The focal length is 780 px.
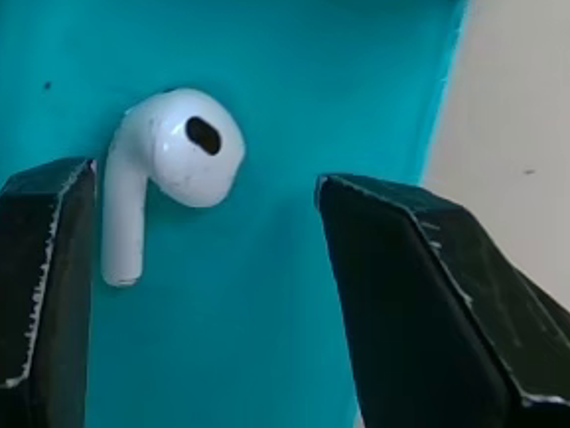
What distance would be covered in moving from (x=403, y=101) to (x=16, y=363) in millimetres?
75

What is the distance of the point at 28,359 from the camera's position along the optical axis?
0.061 m

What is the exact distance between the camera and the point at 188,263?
0.371 ft

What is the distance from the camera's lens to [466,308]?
0.073m

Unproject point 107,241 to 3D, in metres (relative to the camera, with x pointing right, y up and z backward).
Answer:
(-0.025, -0.004, -0.110)

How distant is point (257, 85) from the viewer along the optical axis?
11.2 centimetres

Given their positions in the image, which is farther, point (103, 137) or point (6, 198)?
point (103, 137)

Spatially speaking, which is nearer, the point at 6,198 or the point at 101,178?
the point at 6,198

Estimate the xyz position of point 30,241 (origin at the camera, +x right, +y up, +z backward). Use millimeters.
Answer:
(-25, -3, -74)

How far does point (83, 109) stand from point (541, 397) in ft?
0.227

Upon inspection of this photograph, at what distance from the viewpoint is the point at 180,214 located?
11.2 centimetres

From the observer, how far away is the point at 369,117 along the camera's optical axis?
11.8cm

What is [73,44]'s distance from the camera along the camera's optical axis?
105 millimetres

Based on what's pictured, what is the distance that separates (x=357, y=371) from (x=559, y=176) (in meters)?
0.049

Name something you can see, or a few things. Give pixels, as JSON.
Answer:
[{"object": "tray", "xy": [285, 324]}]

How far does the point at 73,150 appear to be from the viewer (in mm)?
108
